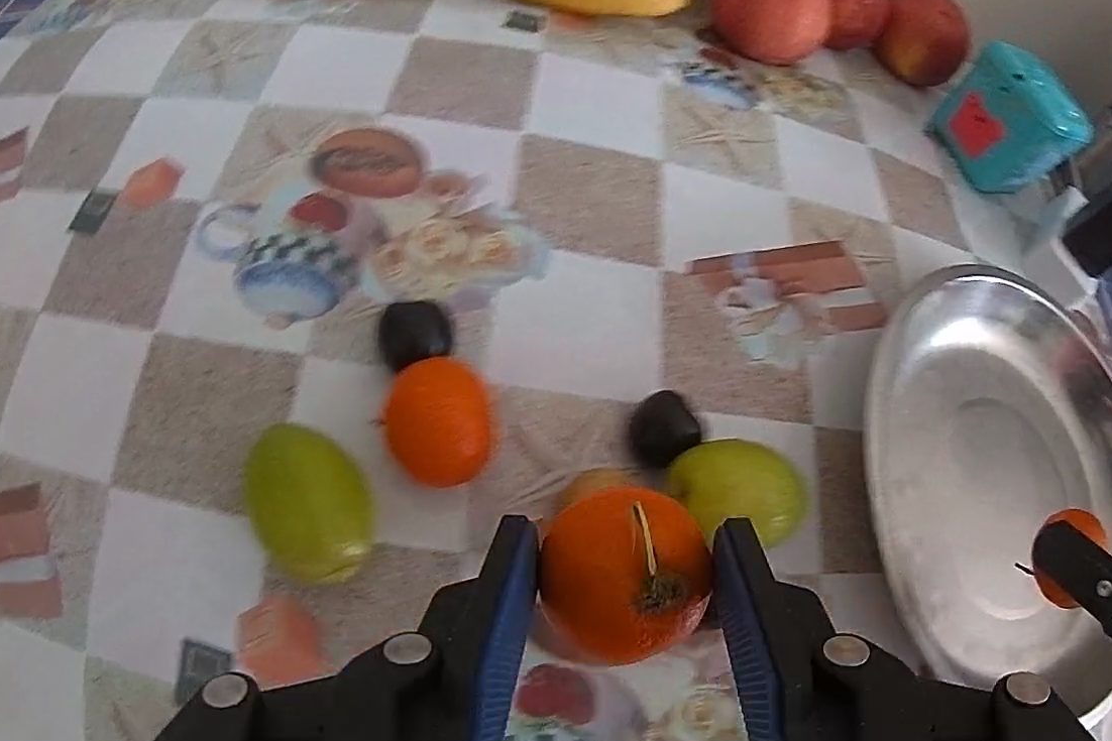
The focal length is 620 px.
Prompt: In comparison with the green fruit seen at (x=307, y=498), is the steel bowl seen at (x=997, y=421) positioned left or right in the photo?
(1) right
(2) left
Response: (1) right

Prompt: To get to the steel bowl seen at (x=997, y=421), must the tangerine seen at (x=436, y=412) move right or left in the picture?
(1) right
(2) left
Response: (1) right

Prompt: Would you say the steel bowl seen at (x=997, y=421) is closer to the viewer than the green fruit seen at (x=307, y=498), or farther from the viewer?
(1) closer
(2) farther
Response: (2) farther

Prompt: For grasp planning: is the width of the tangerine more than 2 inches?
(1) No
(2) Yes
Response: (1) No

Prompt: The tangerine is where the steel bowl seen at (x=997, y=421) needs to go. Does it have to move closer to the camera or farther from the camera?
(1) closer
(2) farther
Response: (1) closer

